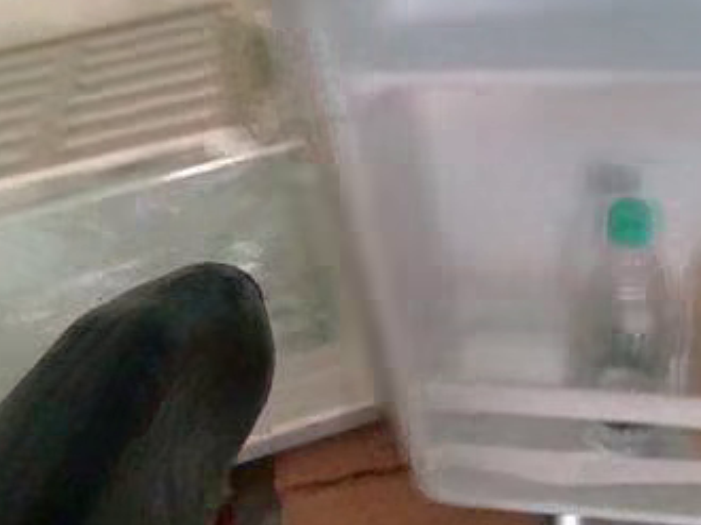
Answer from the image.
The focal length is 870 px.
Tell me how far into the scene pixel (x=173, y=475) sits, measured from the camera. about 0.077 meters
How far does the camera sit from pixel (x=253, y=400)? about 0.101 meters
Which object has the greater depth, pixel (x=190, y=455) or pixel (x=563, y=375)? pixel (x=563, y=375)
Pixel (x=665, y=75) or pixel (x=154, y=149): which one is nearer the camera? pixel (x=665, y=75)
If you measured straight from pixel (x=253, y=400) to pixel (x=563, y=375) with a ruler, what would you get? about 0.503 meters
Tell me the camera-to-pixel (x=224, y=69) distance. about 0.729 meters
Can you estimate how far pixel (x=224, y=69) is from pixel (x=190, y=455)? about 0.676 meters
